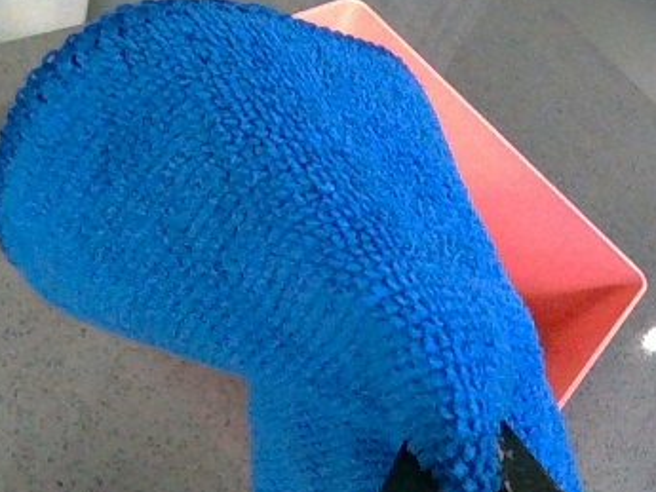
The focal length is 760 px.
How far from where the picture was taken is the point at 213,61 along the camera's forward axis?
12.0cm

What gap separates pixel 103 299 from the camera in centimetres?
12.5

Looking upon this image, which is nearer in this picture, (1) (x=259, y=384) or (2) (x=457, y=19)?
(1) (x=259, y=384)

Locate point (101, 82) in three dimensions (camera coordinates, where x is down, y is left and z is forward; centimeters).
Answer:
(-2.5, 3.4, 11.9)

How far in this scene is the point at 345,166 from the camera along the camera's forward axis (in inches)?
4.48

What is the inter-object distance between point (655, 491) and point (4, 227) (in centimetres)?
58.3

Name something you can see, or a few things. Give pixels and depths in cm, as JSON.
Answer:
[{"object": "towel", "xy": [251, 202], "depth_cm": 11.0}, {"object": "salmon-pink bin", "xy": [544, 242], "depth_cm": 57.7}]

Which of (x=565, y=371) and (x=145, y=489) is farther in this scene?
(x=565, y=371)

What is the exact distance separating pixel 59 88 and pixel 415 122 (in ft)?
0.20

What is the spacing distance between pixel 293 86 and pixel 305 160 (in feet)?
0.05

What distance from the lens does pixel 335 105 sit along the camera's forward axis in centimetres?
12.5

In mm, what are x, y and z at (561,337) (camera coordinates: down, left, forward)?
(69, -178, 563)

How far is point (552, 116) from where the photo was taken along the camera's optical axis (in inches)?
34.12

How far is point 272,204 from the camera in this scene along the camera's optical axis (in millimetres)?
109

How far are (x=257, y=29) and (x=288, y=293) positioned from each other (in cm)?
4.7

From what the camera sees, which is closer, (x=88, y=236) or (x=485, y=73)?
(x=88, y=236)

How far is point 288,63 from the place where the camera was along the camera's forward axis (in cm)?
12.5

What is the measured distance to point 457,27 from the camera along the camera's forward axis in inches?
35.32
